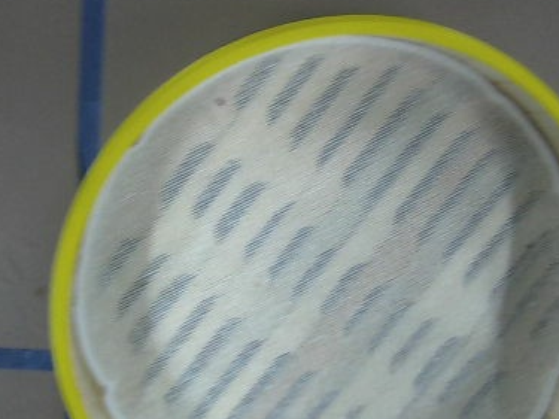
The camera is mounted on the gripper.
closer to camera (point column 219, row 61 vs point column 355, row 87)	point column 219, row 61
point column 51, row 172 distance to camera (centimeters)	30.4
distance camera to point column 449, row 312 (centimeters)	31.3
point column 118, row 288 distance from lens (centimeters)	28.6
